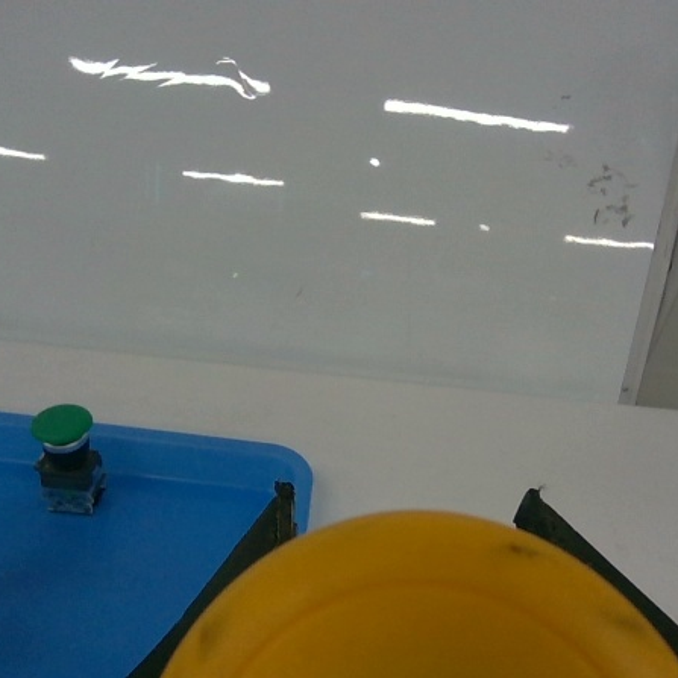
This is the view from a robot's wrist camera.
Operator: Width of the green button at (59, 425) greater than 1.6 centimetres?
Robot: yes
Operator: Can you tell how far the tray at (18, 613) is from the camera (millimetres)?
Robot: 370 millimetres or so.
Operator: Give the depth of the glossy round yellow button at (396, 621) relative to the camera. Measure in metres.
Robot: The glossy round yellow button at (396, 621) sits about 0.069 metres away.
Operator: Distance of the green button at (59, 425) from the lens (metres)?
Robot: Its depth is about 0.399 metres.
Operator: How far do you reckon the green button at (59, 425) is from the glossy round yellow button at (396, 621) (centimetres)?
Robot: Just about 38.4 centimetres.
